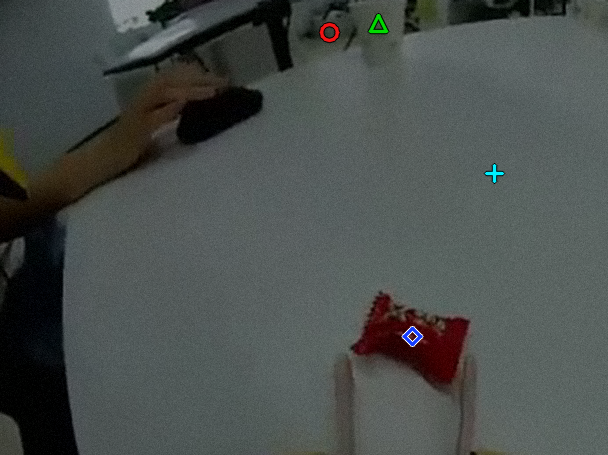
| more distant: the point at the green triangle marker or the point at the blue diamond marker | The point at the green triangle marker. |
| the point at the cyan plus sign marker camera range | 22.1 cm. |
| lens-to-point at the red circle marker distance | 393.3 cm. |
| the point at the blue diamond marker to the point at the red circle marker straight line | 445.4 cm. |
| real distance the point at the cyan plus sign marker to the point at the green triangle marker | 30.6 cm. |
